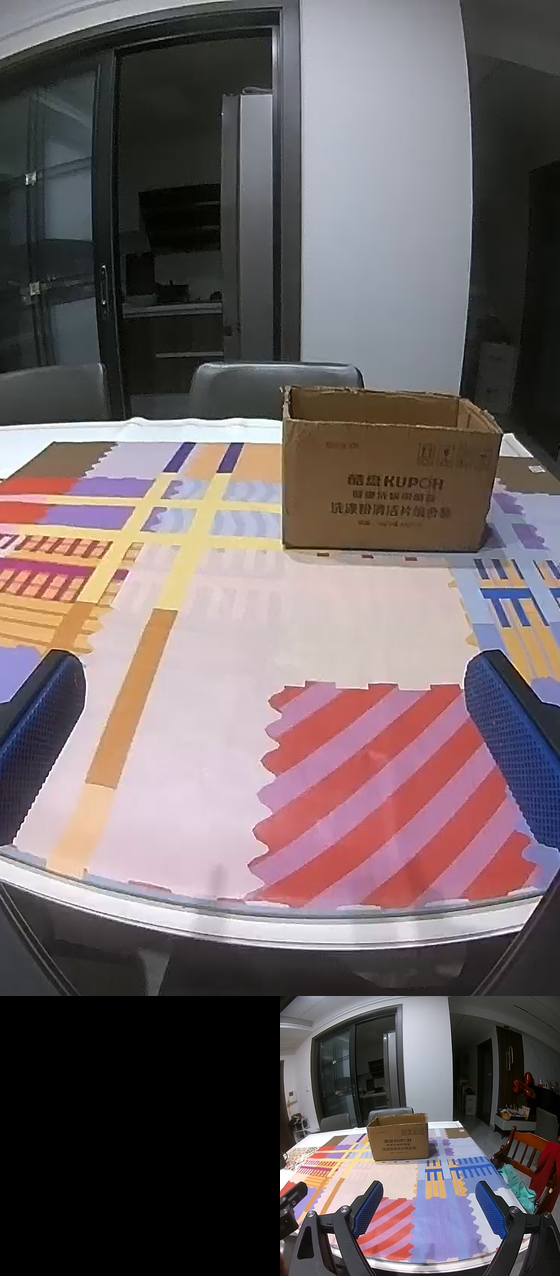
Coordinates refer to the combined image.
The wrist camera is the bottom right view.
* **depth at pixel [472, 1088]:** 358.5 cm
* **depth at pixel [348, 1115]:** 109.2 cm
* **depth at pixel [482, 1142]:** 213.4 cm
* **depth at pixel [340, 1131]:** 96.6 cm
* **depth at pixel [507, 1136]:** 223.4 cm
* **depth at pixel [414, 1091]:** 159.3 cm
